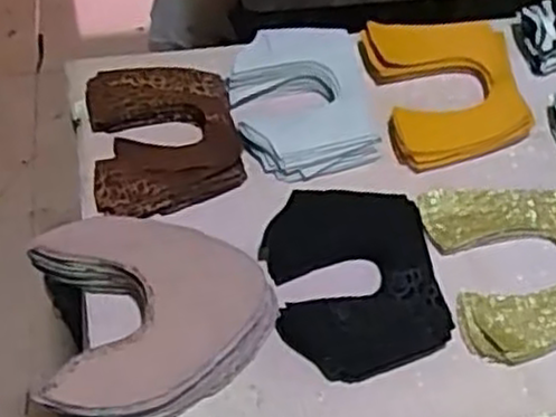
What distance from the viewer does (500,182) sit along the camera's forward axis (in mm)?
781

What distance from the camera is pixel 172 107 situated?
0.786 metres

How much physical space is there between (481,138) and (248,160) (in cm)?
21.4

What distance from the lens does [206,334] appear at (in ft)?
1.968

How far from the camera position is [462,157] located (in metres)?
0.786

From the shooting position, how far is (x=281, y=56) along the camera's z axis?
0.811 m

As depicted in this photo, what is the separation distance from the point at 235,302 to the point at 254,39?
30.9 cm

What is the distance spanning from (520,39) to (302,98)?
8.76 inches

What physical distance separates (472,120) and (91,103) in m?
0.356

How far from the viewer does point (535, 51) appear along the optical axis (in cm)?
83.7

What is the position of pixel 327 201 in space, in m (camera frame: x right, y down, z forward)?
(0.040, -0.006, 0.704)

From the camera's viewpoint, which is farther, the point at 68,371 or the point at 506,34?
the point at 506,34

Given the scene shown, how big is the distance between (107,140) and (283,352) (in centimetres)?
27.1

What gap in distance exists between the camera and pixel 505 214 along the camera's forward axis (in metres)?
0.727

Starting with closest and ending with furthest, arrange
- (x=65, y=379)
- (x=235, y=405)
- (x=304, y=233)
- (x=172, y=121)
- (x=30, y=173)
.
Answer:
(x=65, y=379), (x=235, y=405), (x=304, y=233), (x=172, y=121), (x=30, y=173)

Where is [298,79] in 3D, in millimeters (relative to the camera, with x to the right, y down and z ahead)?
(18, -123, 806)

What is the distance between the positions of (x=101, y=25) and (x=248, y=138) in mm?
1524

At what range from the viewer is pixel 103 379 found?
0.576 metres

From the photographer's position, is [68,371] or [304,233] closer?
[68,371]

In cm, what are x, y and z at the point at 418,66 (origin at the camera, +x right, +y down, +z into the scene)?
(13.5, -13.8, 83.0)

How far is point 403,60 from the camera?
824mm

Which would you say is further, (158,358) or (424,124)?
(424,124)

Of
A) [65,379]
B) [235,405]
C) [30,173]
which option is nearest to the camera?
[65,379]
